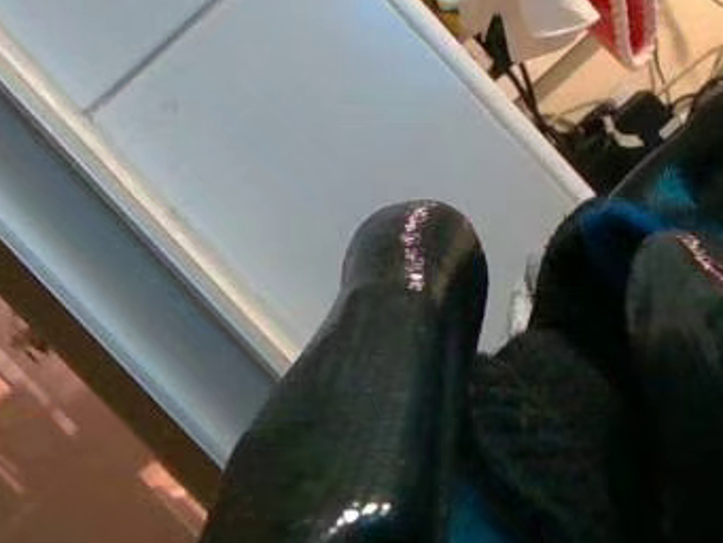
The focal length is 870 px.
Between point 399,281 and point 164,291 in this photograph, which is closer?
point 399,281

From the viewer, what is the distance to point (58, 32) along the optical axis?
361 mm

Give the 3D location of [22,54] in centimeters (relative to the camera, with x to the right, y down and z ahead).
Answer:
(-13.7, -8.9, 36.2)

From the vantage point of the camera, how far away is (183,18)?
1.173 ft

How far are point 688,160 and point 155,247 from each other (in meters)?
0.26

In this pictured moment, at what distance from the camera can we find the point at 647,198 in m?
0.12

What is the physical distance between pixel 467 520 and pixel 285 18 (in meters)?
0.30

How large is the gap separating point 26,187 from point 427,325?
1.029ft

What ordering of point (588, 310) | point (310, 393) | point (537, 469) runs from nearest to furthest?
1. point (310, 393)
2. point (537, 469)
3. point (588, 310)

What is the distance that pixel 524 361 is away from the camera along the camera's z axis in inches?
4.13

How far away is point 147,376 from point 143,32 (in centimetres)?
13.9

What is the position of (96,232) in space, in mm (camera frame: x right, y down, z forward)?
(-104, -16, 356)

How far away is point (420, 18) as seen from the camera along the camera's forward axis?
1.168 feet

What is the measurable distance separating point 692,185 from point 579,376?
0.04 m

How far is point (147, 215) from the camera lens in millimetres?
353

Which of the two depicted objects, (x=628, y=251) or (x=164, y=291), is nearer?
(x=628, y=251)

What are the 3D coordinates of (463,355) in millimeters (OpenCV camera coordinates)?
(10, 8, 80)

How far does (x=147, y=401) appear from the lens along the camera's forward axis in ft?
1.30

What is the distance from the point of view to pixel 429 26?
1.166 feet

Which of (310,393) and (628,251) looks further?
(628,251)

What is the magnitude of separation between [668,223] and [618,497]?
4.1 centimetres

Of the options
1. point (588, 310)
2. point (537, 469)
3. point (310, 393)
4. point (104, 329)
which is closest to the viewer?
point (310, 393)

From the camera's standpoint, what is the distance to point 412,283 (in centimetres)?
8.1
